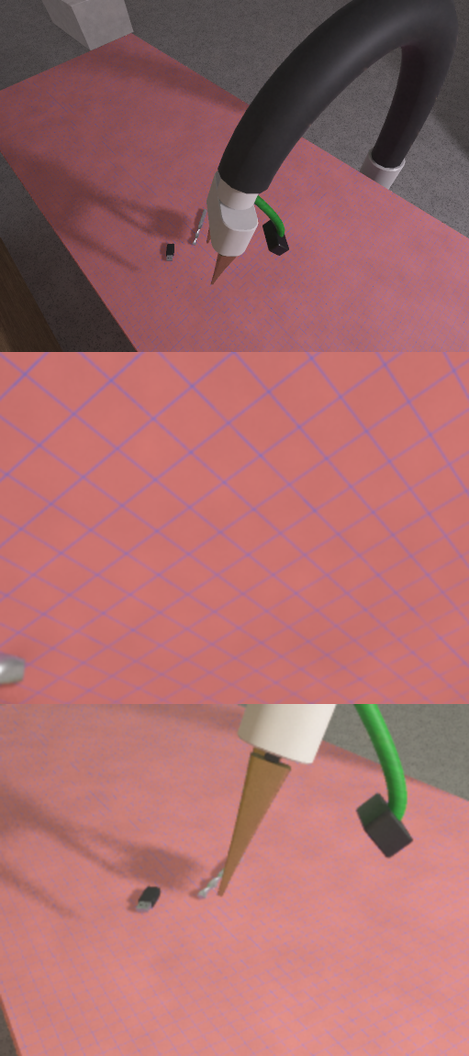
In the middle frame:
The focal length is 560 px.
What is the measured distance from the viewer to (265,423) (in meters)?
0.131

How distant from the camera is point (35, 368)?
120 millimetres

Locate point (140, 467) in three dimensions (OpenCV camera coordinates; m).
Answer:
(-0.021, -0.014, 0.137)

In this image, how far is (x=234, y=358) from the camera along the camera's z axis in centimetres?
12.1

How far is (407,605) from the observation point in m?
0.178

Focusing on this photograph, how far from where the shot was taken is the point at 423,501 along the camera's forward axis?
0.149 meters

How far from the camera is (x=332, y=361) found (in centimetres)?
12.2

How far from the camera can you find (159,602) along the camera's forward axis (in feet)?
0.551

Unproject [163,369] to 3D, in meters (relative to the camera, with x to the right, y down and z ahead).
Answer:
(-0.014, -0.032, 0.121)

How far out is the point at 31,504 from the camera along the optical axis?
0.465 feet

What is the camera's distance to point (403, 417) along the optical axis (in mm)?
132
